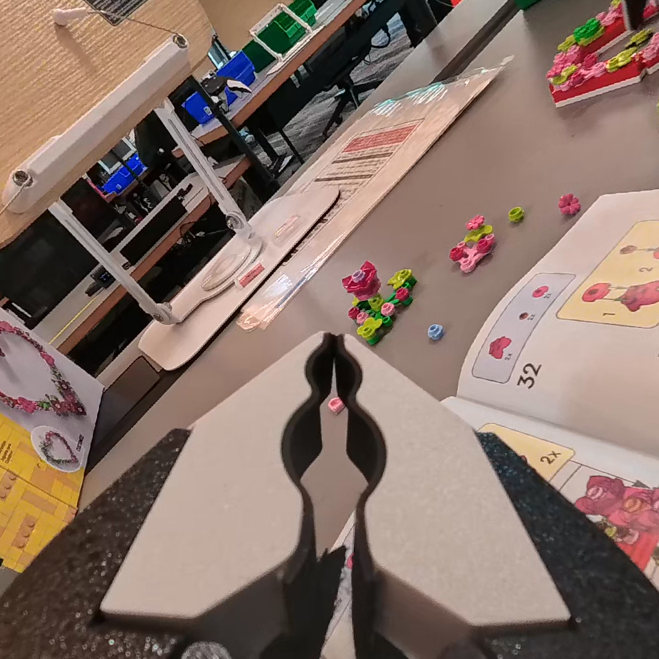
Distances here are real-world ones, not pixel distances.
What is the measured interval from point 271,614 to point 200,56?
1.667ft

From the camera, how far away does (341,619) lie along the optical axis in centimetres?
15.1

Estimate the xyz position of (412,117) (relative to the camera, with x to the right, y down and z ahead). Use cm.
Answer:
(7.6, -18.8, 47.9)

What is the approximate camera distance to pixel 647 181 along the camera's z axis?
0.744 ft

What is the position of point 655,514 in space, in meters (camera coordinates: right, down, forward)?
(0.080, 0.046, 0.117)

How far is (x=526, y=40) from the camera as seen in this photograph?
1.462 ft

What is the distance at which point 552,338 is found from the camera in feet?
0.585

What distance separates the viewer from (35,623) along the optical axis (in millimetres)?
59

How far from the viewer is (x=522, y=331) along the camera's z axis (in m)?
0.189

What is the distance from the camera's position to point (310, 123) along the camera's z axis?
16.444 feet

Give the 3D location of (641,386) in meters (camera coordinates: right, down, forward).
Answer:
(0.093, 0.018, 0.147)

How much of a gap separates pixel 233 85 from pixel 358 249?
5.387 feet

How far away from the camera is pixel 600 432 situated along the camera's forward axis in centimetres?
15.0

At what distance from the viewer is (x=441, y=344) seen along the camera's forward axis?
9.09 inches
